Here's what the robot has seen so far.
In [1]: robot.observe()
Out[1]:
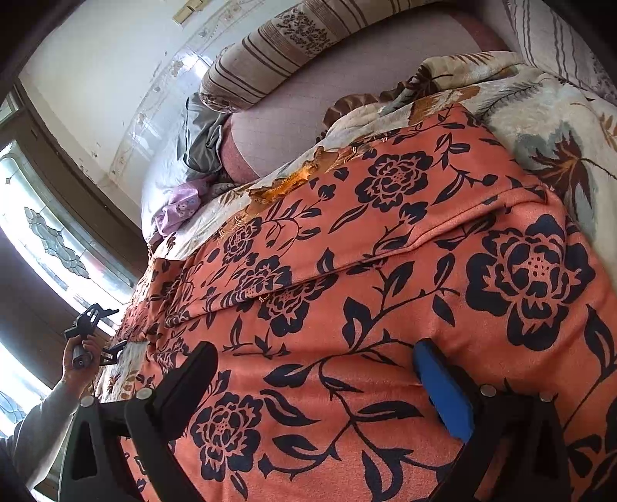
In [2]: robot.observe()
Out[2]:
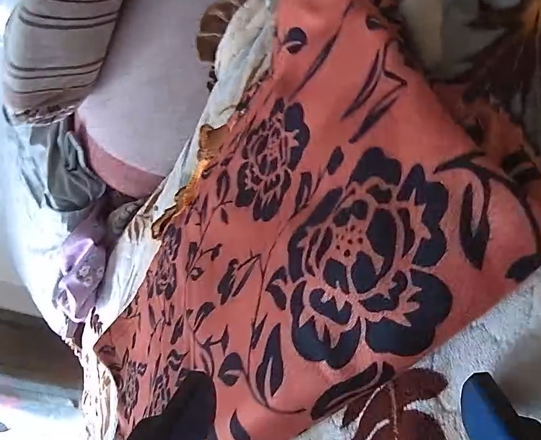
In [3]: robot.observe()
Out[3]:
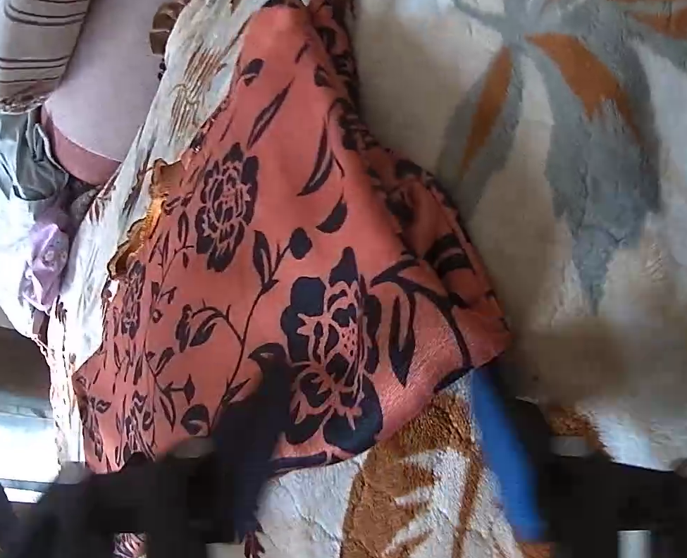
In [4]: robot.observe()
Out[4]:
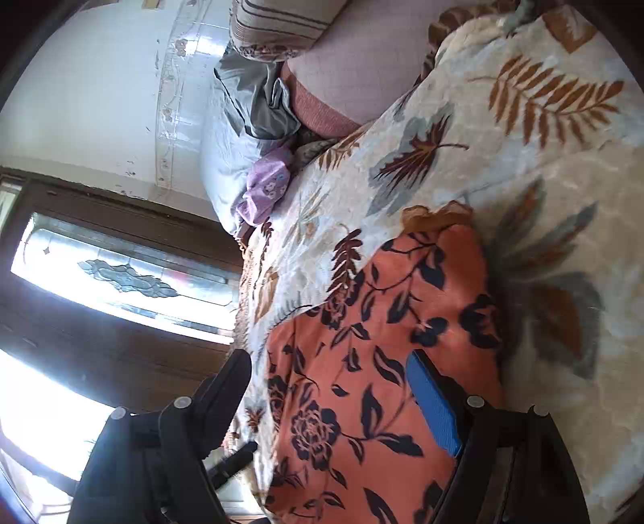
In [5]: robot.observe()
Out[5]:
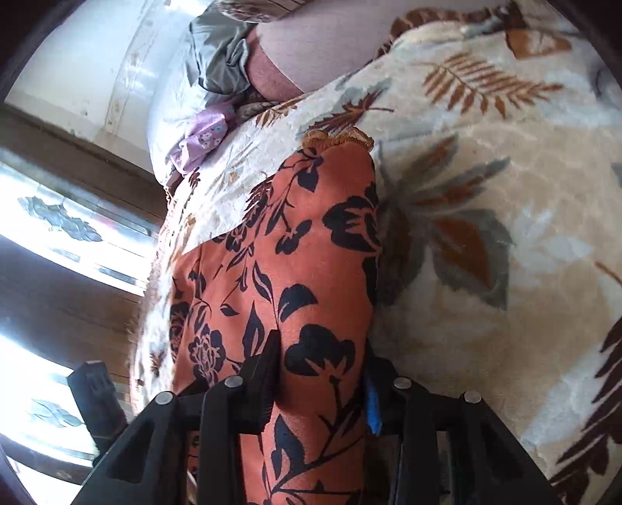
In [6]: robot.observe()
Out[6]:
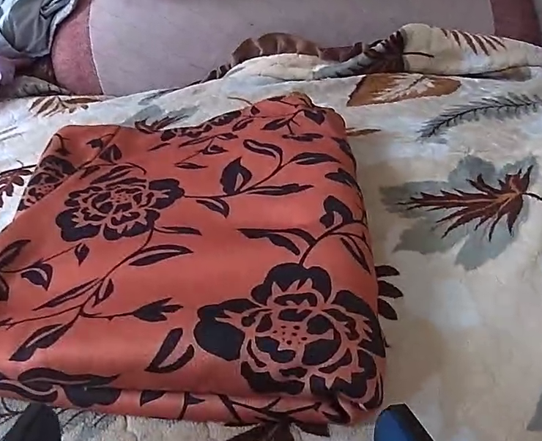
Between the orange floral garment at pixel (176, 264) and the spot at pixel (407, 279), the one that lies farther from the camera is the spot at pixel (407, 279).
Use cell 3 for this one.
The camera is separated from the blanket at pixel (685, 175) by 0.081m.
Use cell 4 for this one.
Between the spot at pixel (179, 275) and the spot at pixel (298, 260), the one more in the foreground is the spot at pixel (298, 260).
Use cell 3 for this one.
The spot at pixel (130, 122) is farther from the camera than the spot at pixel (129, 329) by 0.278m.
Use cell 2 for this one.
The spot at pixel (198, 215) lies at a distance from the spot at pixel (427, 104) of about 0.206m.
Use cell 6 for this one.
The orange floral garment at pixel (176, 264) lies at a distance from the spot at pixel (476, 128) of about 0.348m.
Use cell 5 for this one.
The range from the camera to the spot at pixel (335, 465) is 0.078m.
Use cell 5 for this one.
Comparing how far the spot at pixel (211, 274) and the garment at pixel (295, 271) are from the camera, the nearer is the garment at pixel (295, 271).
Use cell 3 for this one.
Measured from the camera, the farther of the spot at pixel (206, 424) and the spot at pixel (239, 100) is the spot at pixel (239, 100).
